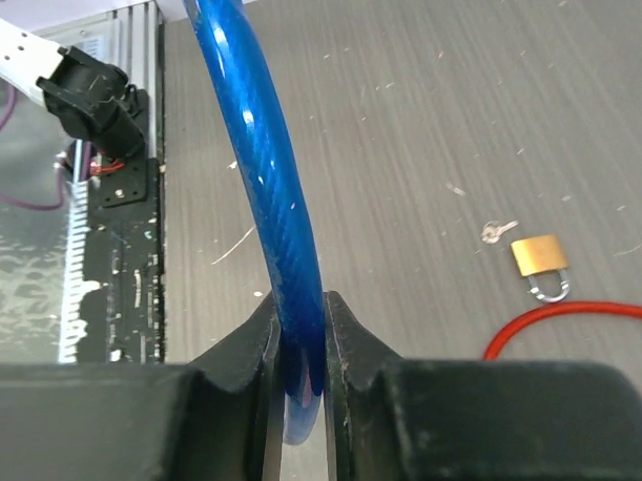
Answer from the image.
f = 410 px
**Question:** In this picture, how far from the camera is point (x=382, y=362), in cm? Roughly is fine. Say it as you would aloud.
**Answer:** Eight centimetres

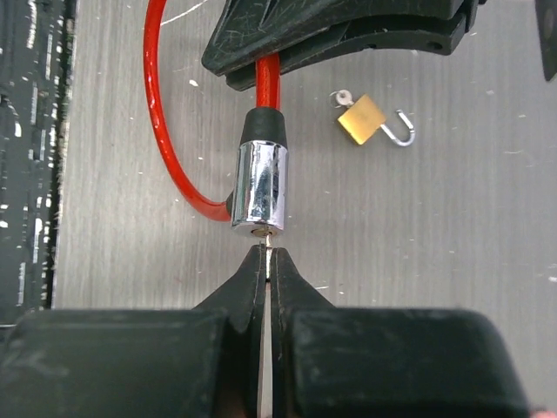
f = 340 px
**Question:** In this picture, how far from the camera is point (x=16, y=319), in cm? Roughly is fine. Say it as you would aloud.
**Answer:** Thirty-one centimetres

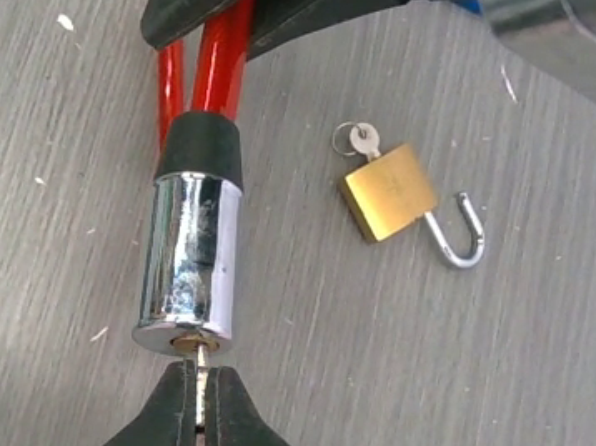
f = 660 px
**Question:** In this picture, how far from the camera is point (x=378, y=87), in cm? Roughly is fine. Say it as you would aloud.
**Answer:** Thirty-nine centimetres

